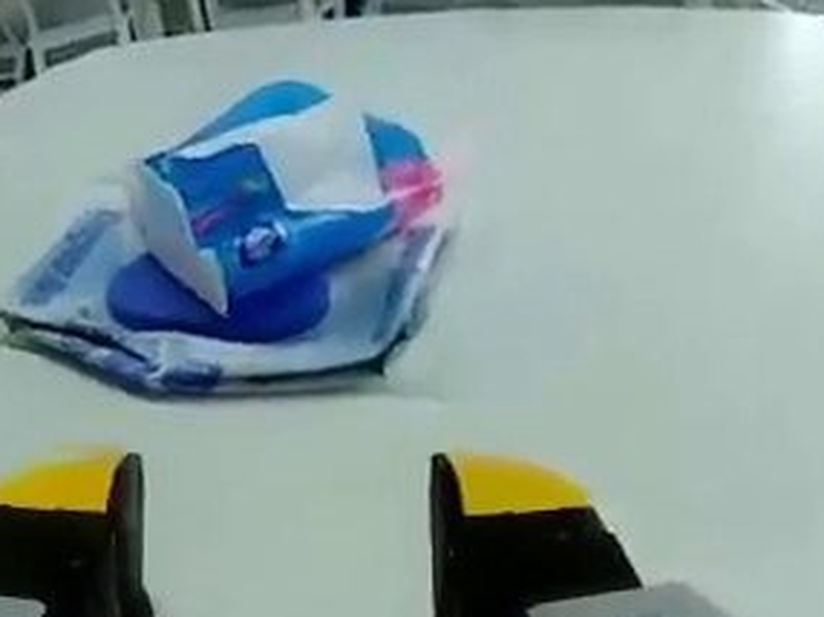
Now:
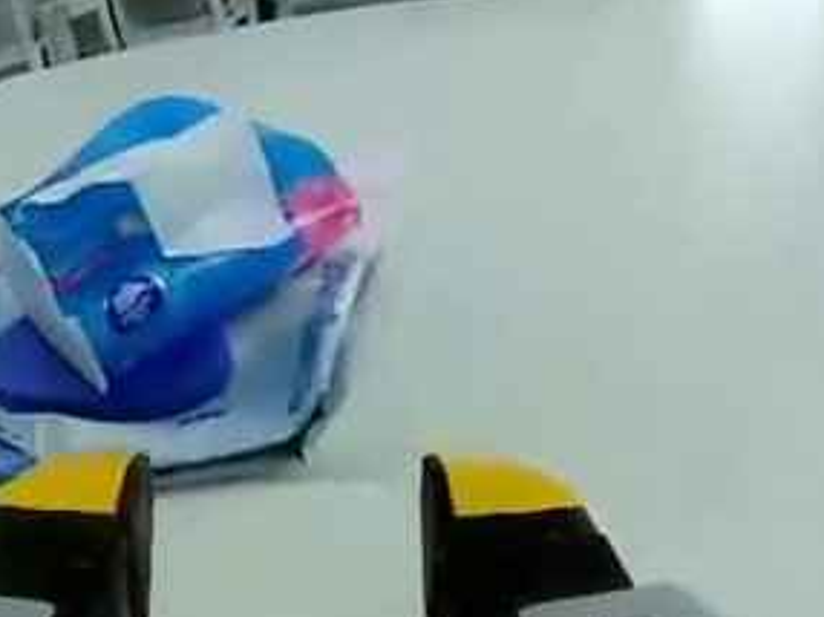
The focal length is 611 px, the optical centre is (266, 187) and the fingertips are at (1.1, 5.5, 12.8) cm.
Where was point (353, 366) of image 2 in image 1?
[430, 310]
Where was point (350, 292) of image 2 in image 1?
[429, 254]
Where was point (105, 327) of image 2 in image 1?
[235, 260]
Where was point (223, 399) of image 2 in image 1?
[319, 328]
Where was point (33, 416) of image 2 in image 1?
[156, 334]
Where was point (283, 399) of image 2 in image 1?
[370, 329]
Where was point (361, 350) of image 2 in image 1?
[438, 298]
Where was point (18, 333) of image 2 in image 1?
[143, 266]
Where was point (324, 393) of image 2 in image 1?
[406, 324]
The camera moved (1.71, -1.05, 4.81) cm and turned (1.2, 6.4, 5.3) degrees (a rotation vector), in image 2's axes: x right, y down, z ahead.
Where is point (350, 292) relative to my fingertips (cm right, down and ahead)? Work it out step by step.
Match in image 1: (429, 254)
Lens distortion: small
With the camera's turn undone = (429, 254) rotated by (-1.2, -6.4, -5.3) degrees = (364, 253)
Shift in y = 253 − 292 = -39 px
Pixels from centre = 253 − 187 = 66 px
Depth = (focal length × move down − pixels from centre × move ahead) ÷ shift = (611 × (-1.05) − 66 × 4.81) ÷ (-39) = (-641.55 − 317.46) ÷ (-39) = -959.01 ÷ (-39) = 24.6 cm
Right of the camera = (x − centre x) × depth ÷ focal length = (350 − 266) × 24.6 ÷ 611 = 3.4 cm
Down from the camera = (y − centre y) × depth ÷ focal length = (292 − 187) × 24.6 ÷ 611 = 4.2 cm
Offset = (right, down, depth) − fingertips = (3.4, 4.2, 24.6) − (1.1, 5.5, 12.8) = (2.3, -1.3, 11.8) cm
Between the fingers? no
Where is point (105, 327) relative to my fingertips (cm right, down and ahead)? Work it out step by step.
Match in image 1: (235, 260)
Lens distortion: too large to triangulate
Depth ≈ 21.5 cm
Right of the camera ≈ -5.9 cm
Down from the camera ≈ 5.1 cm
Offset = (right, down, depth) − fingertips = (-5.9, 5.1, 21.5) − (1.1, 5.5, 12.8) = (-7.0, -0.4, 8.7) cm
Between the fingers? no
